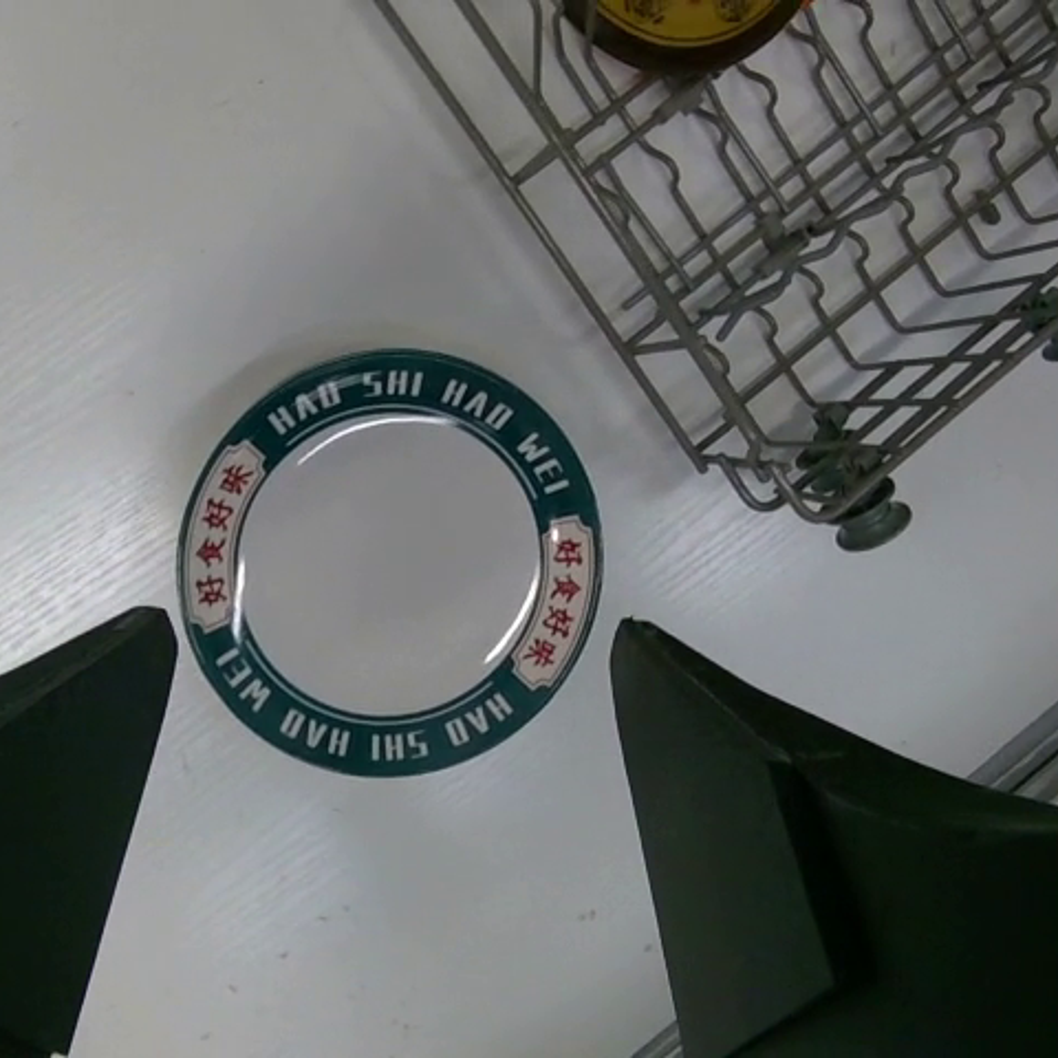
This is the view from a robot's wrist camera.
To slide the rack at (821, 241) to the nearest side edge of the photo, which way should it move, left or right?
Answer: Right.
Facing the lens head-on, would the rack at (821, 241) be off to your left or right?
Answer: Left.
